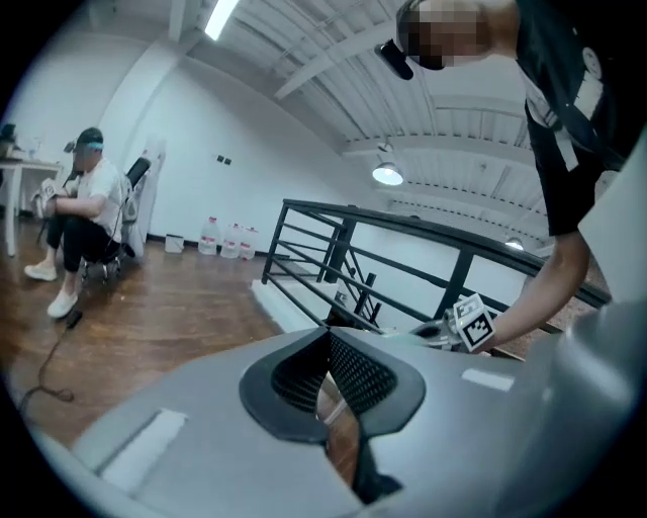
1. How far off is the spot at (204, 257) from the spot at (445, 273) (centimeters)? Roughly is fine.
558cm
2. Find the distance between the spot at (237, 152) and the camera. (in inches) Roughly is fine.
69in
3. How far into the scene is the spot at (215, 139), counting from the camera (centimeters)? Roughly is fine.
148cm
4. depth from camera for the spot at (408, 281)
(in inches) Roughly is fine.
155in
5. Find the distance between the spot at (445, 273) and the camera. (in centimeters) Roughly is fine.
384cm
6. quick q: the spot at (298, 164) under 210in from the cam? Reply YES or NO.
YES
